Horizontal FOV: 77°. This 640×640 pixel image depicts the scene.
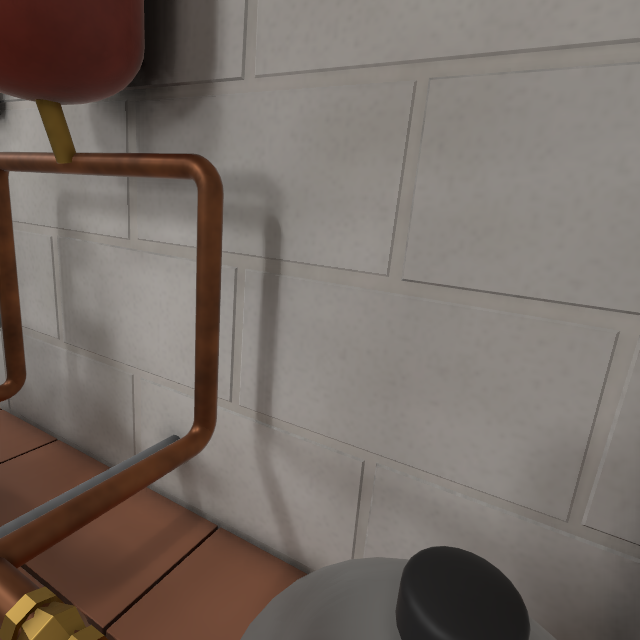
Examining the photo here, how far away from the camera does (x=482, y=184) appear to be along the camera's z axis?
35.8 cm

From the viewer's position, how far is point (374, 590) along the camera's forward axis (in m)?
0.152

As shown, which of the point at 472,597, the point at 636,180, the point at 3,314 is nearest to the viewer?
the point at 472,597

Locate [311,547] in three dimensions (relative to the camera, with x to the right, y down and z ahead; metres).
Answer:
(-0.011, 0.298, 0.525)

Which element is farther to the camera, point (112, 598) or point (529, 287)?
point (112, 598)

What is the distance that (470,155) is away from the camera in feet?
1.176

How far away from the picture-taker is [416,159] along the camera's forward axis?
1.256 ft

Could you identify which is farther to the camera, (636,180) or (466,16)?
(466,16)

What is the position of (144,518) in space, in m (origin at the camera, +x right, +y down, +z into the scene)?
(-0.265, 0.300, 0.605)

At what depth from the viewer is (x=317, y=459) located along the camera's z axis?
1.627ft

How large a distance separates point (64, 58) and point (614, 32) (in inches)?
18.76

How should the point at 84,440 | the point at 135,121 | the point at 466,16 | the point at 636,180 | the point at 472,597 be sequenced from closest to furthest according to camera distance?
the point at 472,597
the point at 636,180
the point at 466,16
the point at 135,121
the point at 84,440

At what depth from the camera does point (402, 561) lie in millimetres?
177

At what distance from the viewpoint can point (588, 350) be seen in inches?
13.48

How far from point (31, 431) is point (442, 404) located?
815 millimetres

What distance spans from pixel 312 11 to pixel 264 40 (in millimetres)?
61

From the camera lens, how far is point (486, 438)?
395mm

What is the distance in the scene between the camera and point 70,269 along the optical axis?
0.670 meters

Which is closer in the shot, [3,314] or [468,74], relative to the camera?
[468,74]

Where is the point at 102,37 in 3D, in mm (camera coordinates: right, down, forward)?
(-214, -277, 393)

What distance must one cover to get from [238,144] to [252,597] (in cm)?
55.1

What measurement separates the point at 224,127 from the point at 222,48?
84mm

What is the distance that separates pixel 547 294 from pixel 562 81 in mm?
170
